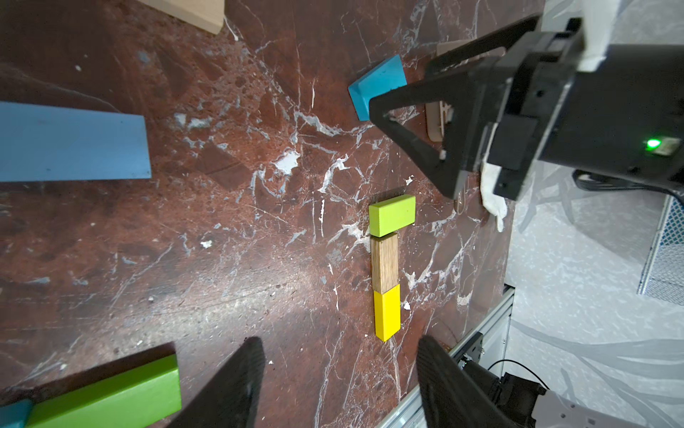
**Figure out the length of the wood block @ <383, 263>. [cm] Answer in a sentence.**
Physically, the wood block @ <383, 263> is about 6.2 cm in length.

**How wide is the lime block @ <392, 215>, for grasping purposes, in cm? Answer in a sentence.**
In reality, the lime block @ <392, 215> is 3.5 cm wide.

**how far away is the yellow block @ <387, 315> from the camera in this shot
[cm] Answer in a sentence.**
Relative to the camera, the yellow block @ <387, 315> sits at a depth of 27.4 cm.

